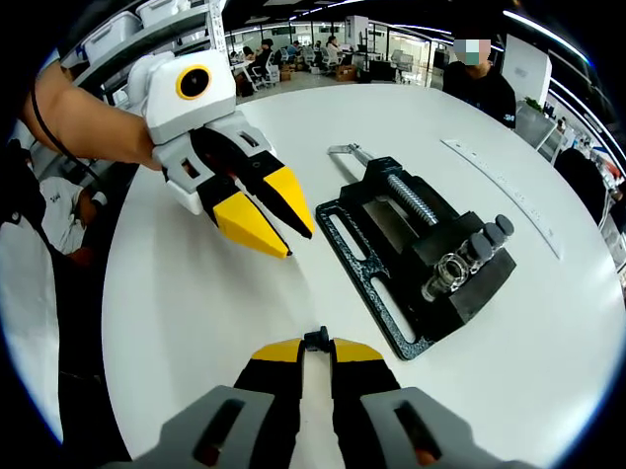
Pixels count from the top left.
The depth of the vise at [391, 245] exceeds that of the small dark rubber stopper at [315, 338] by 2.5 centimeters.
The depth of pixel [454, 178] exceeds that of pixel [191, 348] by 10.8 centimeters.
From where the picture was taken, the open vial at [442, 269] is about 10.3 centimeters away.
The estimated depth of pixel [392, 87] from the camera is 58.5 centimeters.
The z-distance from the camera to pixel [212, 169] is 13.1 centimeters.
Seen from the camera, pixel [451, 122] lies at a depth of 37.6 centimeters.
